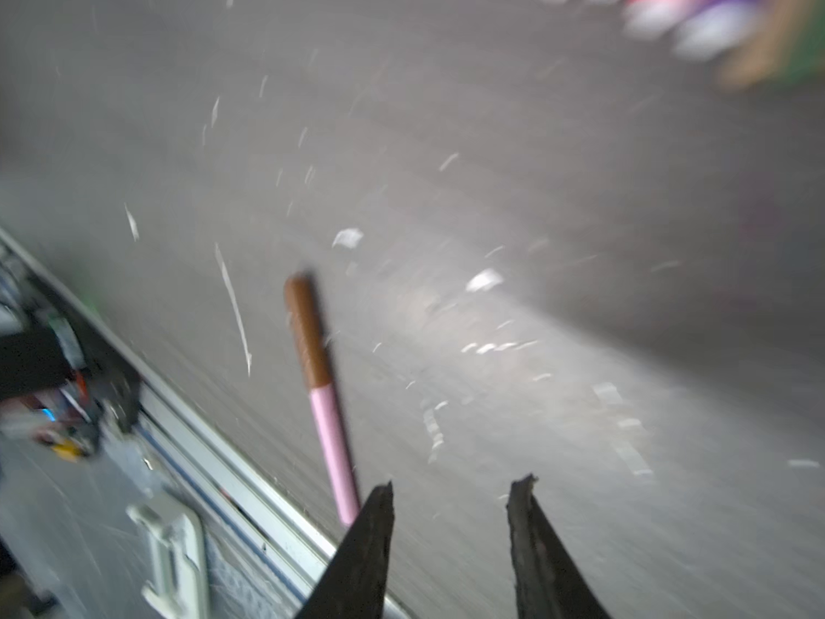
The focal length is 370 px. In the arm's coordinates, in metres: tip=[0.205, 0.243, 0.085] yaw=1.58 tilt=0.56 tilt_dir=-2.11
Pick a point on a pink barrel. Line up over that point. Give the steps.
Pink barrel: pixel (334, 444)
Going straight down, the gripper lands at: (532, 388)
Offset right in the image ≈ -0.106 m
Offset up in the image ≈ -0.049 m
Image right, in the arm's axes = (cos(yaw), sin(yaw)) = (cos(1.58), sin(1.58)) = (-0.009, 1.000)
Image up, in the arm's axes = (-sin(yaw), cos(yaw)) = (-1.000, -0.009)
Move = offset right × image right + offset up × image up = -0.106 × (-0.009, 1.000) + (-0.049) × (-1.000, -0.009) = (0.050, -0.106) m
New position = tip + move = (0.205, 0.243) + (0.050, -0.106) = (0.255, 0.137) m
Distance to move = √(0.050² + (-0.106)²) = 0.117 m
Lined up to begin with (within 0.02 m)? 0.117 ≥ 0.02, so no
